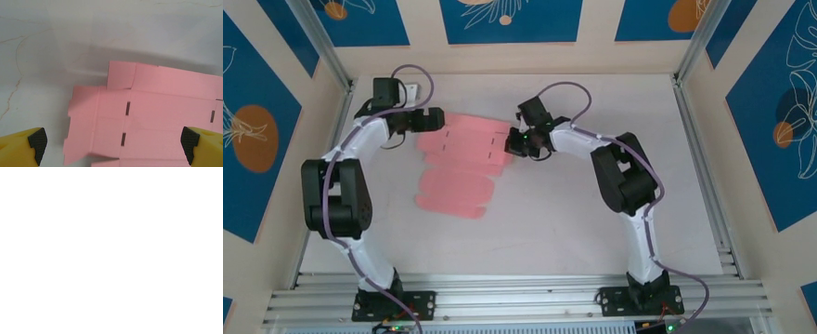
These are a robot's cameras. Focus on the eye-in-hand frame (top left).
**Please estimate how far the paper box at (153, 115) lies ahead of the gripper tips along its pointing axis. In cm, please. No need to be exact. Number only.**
10

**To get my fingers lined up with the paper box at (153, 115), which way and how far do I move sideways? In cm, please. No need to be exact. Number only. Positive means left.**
-6

